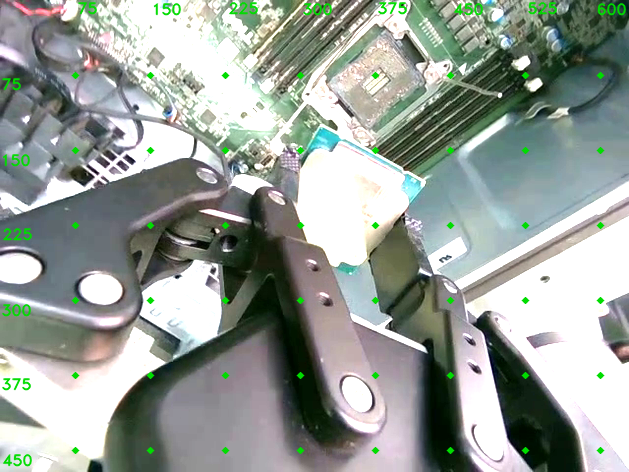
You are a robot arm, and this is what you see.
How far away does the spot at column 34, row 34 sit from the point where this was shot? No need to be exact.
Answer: 28 cm
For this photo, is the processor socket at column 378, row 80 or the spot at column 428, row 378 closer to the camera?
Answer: the spot at column 428, row 378
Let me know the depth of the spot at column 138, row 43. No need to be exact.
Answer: 30 cm
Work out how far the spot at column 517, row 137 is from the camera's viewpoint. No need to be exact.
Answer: 29 cm
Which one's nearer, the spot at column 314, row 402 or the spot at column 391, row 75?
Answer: the spot at column 314, row 402
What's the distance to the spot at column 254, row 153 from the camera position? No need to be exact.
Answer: 34 cm
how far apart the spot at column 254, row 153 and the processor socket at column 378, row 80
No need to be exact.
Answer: 12 cm
